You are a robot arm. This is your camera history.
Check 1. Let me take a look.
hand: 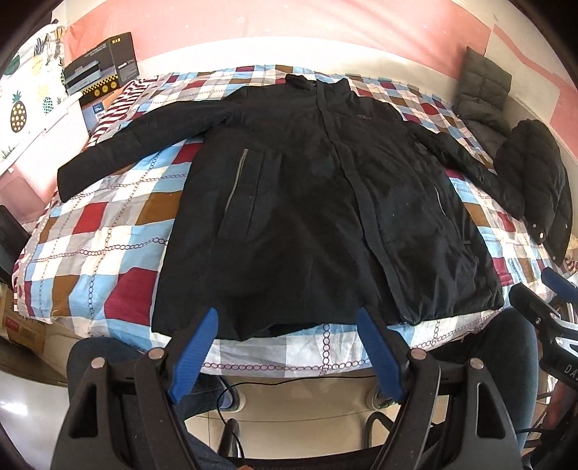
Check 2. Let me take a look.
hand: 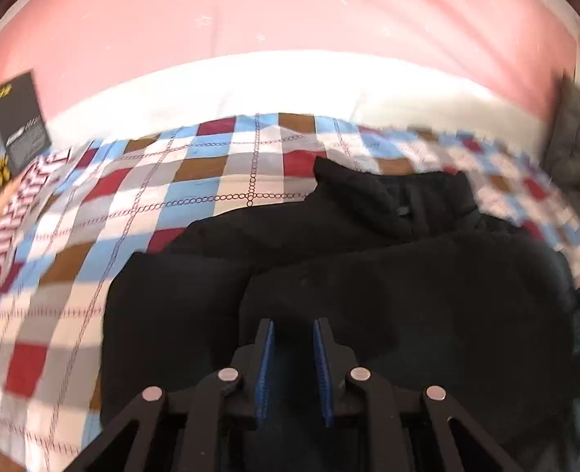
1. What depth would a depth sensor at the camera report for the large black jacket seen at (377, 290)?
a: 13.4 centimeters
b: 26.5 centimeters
a
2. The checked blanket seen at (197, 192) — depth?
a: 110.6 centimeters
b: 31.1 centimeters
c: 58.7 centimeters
b
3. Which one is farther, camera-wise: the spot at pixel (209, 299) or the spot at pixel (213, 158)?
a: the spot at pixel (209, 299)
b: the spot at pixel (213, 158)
b
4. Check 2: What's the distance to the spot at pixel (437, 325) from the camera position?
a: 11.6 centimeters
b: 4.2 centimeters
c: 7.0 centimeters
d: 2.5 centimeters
a
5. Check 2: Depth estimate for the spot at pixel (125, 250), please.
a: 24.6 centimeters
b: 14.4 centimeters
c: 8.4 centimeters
a
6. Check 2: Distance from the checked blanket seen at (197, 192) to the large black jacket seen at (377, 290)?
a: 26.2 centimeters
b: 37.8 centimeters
a
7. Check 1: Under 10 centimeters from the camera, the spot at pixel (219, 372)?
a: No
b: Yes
a
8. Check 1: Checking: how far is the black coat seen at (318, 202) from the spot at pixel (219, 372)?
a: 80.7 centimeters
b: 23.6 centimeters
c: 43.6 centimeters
b
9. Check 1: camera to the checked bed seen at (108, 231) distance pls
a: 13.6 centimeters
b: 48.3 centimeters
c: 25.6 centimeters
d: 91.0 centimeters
c
